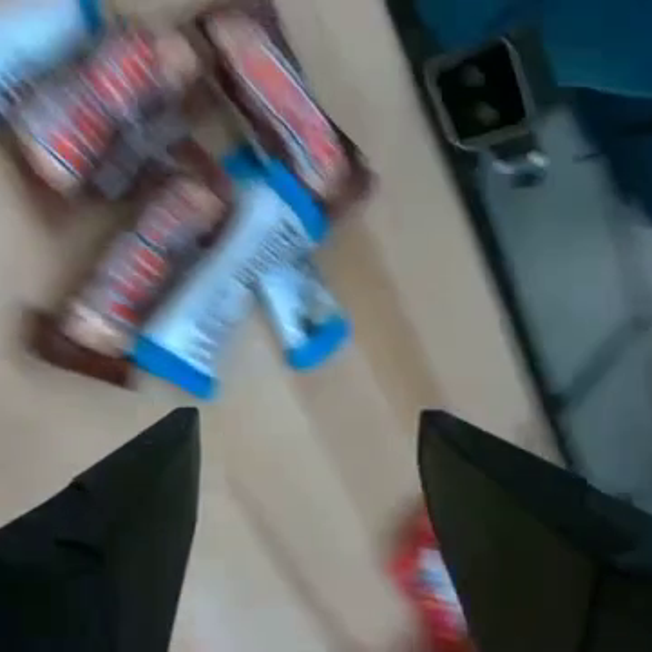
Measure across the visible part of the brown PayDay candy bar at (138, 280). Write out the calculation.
Actual span ≈ 9.1 cm
Endpoints: (65, 366), (227, 178)
Span in pixels = √((227 − 65)² + (366 − 178)²) = 248 px
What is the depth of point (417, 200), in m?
0.29
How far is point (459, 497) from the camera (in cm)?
8.8
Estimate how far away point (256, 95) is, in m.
0.22
